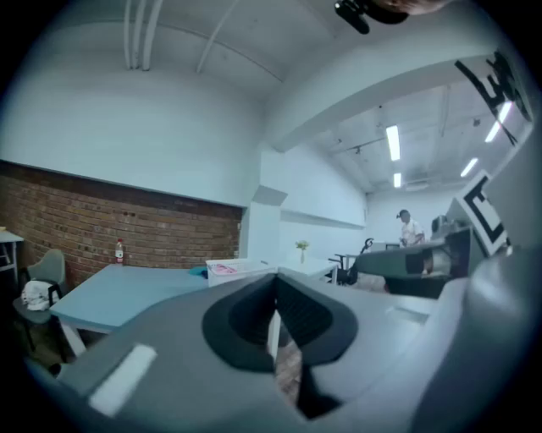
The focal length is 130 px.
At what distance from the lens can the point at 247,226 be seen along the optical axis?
1313 millimetres

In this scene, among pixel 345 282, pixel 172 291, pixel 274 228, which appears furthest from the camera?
pixel 345 282

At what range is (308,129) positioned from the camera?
44.78 inches

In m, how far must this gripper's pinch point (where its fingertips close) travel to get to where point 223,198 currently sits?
1.213

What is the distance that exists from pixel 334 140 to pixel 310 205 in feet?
5.500

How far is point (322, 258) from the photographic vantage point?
2472mm

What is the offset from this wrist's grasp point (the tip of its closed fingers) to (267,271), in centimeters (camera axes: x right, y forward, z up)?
(-3.6, 52.4, -25.4)

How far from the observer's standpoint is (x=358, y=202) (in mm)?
4259

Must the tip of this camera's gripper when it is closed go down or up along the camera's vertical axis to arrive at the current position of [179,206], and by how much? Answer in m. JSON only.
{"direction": "up", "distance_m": 0.109}

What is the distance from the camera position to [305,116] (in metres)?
1.046

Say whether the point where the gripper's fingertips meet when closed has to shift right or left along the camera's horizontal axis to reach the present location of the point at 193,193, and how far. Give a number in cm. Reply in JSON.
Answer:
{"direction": "left", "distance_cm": 71.0}

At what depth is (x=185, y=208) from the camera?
107.7 cm

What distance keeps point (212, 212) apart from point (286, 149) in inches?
44.42

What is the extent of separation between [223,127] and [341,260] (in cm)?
310.0

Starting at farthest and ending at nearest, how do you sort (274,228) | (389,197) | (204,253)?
(389,197)
(274,228)
(204,253)

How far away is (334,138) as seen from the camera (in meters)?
2.359

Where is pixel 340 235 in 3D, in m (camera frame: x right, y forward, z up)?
(1.787, 3.135, -0.609)

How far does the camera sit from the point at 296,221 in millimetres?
2091

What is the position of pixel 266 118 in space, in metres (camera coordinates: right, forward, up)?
(-0.091, 1.609, 1.365)

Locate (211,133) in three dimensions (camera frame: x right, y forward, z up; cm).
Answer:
(-65.4, 116.0, 85.2)

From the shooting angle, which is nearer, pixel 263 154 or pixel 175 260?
pixel 175 260

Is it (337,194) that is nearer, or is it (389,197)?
(337,194)

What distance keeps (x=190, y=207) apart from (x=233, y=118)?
1.180 metres

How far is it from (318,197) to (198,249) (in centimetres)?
210.9

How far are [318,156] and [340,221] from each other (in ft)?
5.241

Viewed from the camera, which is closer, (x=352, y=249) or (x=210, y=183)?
(x=210, y=183)

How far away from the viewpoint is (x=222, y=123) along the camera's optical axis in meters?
1.246
